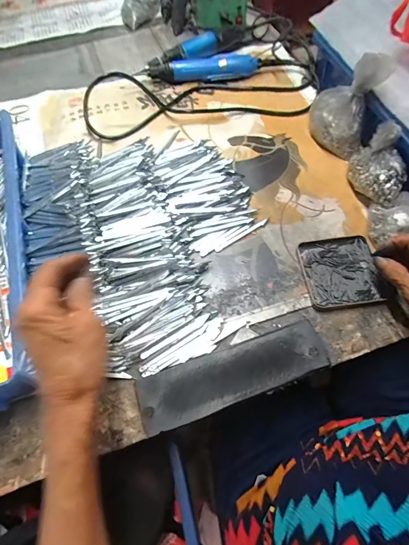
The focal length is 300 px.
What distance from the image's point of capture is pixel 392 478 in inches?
9.63

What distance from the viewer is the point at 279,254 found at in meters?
0.414

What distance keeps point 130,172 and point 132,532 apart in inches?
18.00

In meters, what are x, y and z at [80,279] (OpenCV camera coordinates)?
(-0.104, 0.006, 0.252)

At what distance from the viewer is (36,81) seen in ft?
2.175

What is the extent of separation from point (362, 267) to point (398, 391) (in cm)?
17.3

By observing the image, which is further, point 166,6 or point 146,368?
point 166,6

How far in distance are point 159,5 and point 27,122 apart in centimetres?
49.7

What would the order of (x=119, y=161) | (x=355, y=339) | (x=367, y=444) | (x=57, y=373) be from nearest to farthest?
(x=57, y=373) → (x=367, y=444) → (x=355, y=339) → (x=119, y=161)

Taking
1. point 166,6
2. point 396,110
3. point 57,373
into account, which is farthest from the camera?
point 166,6

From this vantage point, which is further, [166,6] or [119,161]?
[166,6]

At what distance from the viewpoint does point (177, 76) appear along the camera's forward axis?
23.99 inches

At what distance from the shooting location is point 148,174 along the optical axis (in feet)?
1.489

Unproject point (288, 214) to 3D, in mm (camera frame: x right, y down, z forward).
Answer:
(124, -86, 446)

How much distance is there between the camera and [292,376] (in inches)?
13.02

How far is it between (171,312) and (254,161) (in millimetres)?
297

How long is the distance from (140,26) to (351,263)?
0.801m

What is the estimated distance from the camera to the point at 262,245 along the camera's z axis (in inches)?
16.65

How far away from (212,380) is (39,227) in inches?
11.83

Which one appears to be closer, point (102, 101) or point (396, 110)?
point (396, 110)

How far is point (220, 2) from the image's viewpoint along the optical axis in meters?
0.671

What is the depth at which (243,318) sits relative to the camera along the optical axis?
1.221 feet

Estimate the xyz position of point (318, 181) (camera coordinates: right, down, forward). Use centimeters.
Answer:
(17.9, -14.3, 46.9)
